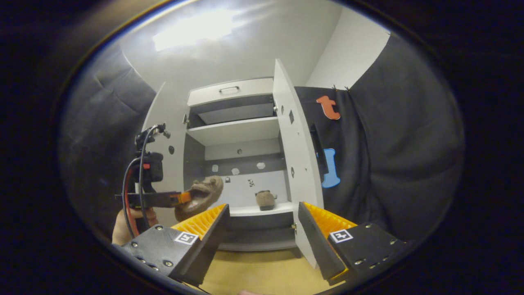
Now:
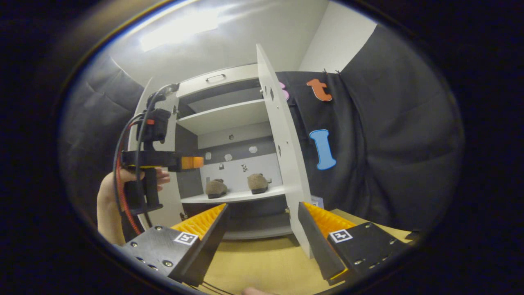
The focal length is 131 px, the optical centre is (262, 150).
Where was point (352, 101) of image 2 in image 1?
[359, 120]
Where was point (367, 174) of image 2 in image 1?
[369, 192]
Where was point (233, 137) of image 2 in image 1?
[242, 151]
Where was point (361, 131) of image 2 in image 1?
[366, 149]
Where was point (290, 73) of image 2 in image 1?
[301, 89]
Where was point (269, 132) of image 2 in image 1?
[278, 150]
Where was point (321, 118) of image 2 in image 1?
[329, 137]
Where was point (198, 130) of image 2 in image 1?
[207, 142]
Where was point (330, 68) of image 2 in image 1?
[339, 84]
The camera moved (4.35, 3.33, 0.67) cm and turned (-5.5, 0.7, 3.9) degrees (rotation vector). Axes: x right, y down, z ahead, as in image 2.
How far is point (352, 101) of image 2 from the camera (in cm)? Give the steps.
Same point in image 1: (359, 120)
Lens distortion: too large to triangulate
Depth ≈ 88.2 cm
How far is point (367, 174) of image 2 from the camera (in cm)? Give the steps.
Same point in image 1: (369, 192)
Lens distortion: too large to triangulate
Depth ≈ 81.3 cm
